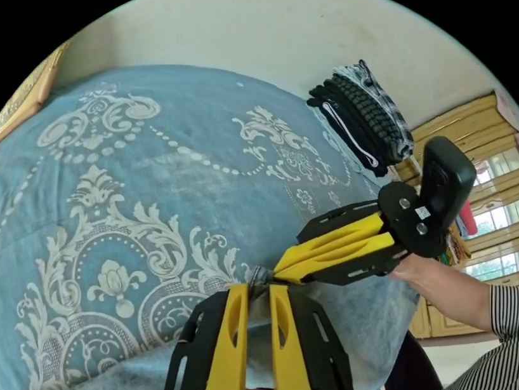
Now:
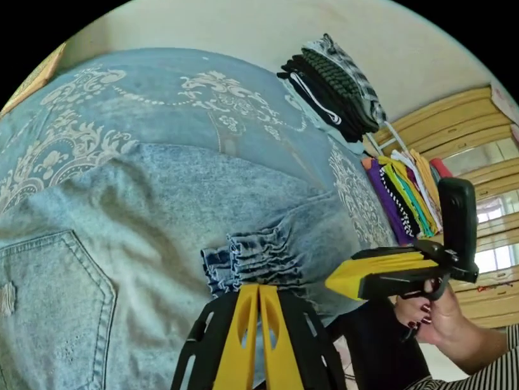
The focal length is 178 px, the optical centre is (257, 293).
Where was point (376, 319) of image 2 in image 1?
[408, 358]
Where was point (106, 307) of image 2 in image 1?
out of view
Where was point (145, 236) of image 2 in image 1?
hidden
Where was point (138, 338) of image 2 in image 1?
out of view
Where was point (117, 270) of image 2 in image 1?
out of view
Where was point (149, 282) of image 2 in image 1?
out of view
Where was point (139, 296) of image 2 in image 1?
out of view
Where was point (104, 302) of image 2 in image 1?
out of view
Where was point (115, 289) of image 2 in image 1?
out of view
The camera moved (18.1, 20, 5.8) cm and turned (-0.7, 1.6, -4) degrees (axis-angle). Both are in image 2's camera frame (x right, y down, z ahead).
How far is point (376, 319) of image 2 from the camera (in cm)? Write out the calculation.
Match in image 1: (408, 358)
Lens distortion: too large to triangulate
Depth ≈ 46.6 cm
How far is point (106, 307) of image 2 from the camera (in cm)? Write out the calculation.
Match in image 1: out of view, so can't triangulate
Depth ≈ 15.7 cm
